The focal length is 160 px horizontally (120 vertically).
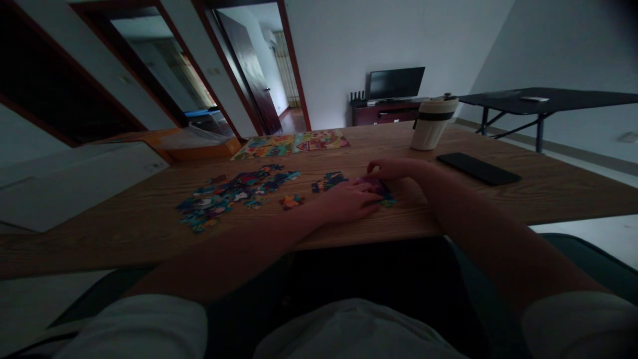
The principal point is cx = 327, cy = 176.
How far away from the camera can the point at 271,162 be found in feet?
1.792

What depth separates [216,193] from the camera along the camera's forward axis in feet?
1.361

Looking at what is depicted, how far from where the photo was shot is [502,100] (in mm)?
1374

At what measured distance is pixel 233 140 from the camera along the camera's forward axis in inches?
26.10

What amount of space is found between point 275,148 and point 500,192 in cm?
70.4

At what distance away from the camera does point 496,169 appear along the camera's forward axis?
1.277ft

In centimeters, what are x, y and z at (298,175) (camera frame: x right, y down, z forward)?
(-8.3, -0.5, 45.7)

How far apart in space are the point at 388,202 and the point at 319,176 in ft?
0.651

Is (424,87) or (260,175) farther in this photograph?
(424,87)

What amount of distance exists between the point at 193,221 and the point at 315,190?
274 mm

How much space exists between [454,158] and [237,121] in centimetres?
292.5

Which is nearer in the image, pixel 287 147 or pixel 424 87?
pixel 287 147

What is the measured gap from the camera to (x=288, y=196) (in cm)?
37.5

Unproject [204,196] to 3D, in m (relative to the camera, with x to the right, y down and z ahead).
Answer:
(-0.316, 0.067, 0.407)

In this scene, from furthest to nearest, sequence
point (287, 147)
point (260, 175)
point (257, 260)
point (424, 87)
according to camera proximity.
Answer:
point (424, 87)
point (287, 147)
point (260, 175)
point (257, 260)

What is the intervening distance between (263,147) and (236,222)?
0.492 m

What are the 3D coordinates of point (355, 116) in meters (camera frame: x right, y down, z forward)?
(0.444, -1.260, 2.501)

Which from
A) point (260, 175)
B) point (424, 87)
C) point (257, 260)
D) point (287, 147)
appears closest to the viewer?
point (257, 260)

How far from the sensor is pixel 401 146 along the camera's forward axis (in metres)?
0.581

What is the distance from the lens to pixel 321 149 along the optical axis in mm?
618

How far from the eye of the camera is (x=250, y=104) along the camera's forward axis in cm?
240.7

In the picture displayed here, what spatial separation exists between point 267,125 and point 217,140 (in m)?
2.685
